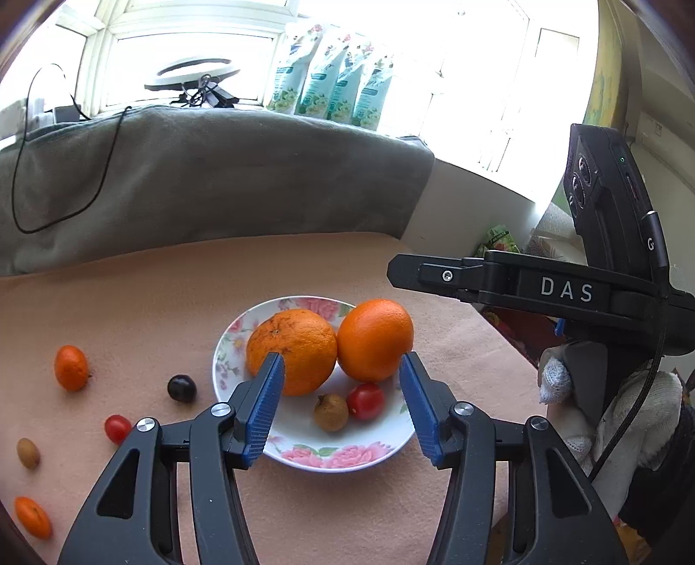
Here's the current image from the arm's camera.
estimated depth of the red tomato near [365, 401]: 195 mm
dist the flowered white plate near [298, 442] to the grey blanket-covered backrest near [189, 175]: 292 mm
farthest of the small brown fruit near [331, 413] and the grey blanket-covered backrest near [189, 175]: the grey blanket-covered backrest
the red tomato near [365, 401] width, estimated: 30 mm
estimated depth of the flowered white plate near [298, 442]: 165 mm
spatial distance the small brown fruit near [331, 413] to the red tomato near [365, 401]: 29 mm
